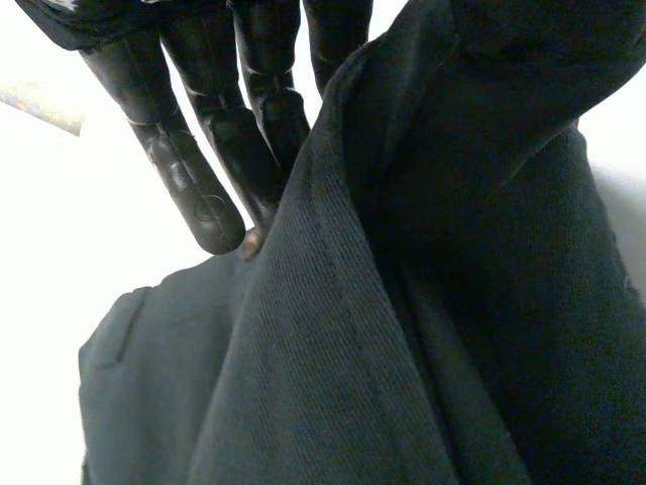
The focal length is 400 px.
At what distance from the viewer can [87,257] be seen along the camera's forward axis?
0.47 meters

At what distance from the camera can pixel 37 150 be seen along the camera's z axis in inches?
22.08

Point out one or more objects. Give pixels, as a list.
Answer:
- shorts [404,334]

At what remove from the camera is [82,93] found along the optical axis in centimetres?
64.8

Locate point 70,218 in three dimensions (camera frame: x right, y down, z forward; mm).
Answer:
(-324, -35, 503)

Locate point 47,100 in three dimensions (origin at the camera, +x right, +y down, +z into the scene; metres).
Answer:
(-0.445, -0.234, 0.633)

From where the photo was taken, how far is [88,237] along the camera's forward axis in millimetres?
476

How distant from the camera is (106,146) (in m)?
0.54

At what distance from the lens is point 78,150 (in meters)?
0.62

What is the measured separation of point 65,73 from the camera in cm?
62.0

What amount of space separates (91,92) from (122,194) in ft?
1.01

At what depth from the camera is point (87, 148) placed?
0.59 meters
